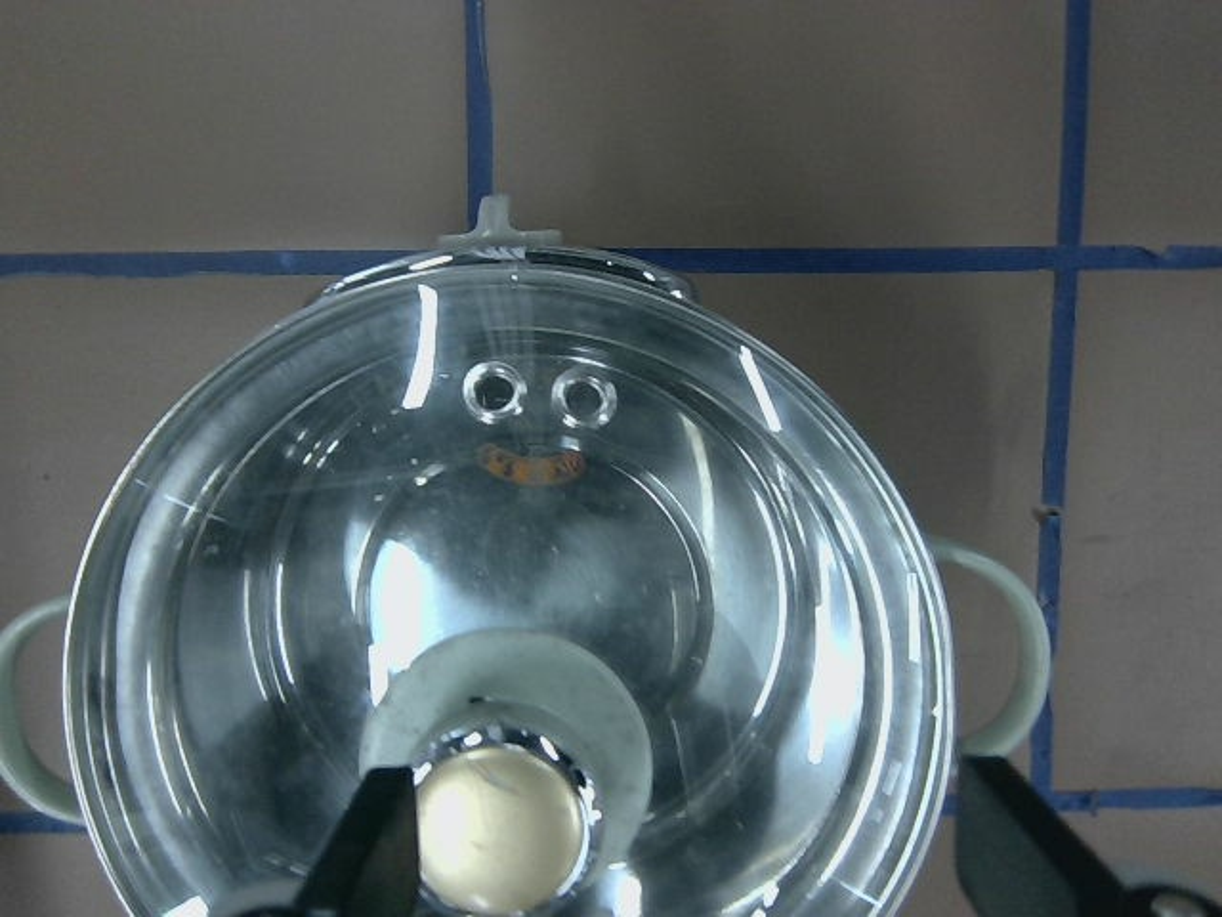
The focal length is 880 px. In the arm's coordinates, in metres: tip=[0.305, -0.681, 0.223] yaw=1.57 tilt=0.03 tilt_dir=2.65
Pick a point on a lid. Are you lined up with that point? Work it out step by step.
Lid: at (506, 505)
Spot straight below the gripper: (642, 582)
Offset right in the picture ≈ -0.050 m
Offset up in the picture ≈ 0.031 m
Picture right, in the arm's axes = (cos(yaw), sin(yaw)) = (cos(1.57), sin(1.57)) = (0.001, 1.000)
Picture up, in the arm's axes = (-sin(yaw), cos(yaw)) = (-1.000, 0.001)
Move = offset right * picture right + offset up * picture up = -0.050 * (0.001, 1.000) + 0.031 * (-1.000, 0.001) = (-0.031, -0.050) m
Goal = tip + move = (0.305, -0.681) + (-0.031, -0.050) = (0.274, -0.731) m
Distance to move = sqrt((-0.031)^2 + (-0.050)^2) = 0.059 m
Lined up (within 0.02 m)? 0.059 >= 0.02, so no
